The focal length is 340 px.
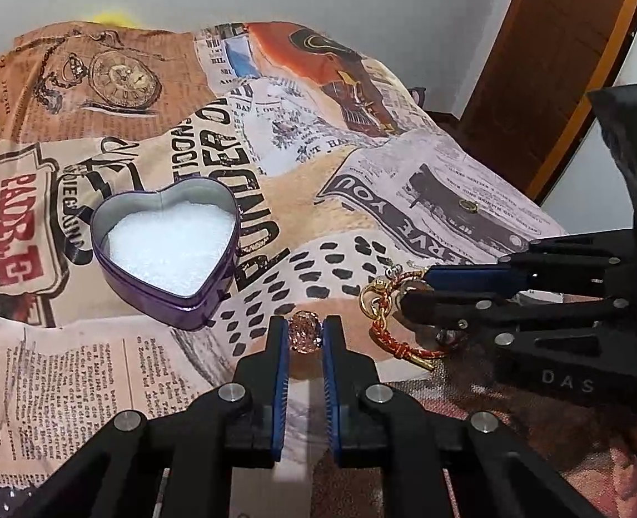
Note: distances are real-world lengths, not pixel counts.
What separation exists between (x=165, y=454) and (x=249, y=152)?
0.286 meters

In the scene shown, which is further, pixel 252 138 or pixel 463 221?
pixel 252 138

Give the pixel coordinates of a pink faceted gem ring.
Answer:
(305, 332)

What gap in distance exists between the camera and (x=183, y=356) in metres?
0.177

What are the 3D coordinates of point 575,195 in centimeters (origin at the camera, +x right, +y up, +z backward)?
(94.7, 21.9, -97.8)

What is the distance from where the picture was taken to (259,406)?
78 mm

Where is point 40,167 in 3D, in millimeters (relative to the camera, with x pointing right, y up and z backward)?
(-354, 112, -315)

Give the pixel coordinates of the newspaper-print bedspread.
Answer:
[45, 384]

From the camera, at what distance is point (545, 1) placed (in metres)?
1.181

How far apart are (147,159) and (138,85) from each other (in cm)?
29.3

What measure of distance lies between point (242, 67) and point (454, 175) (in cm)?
48.1

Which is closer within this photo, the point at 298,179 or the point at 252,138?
the point at 298,179

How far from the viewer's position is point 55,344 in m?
0.155

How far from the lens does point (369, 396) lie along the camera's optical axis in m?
0.080

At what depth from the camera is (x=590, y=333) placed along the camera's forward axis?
0.087 metres

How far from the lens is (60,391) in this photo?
13.3cm

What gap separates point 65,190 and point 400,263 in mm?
262

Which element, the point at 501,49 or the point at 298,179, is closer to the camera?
the point at 298,179

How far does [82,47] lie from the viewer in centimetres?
35.8
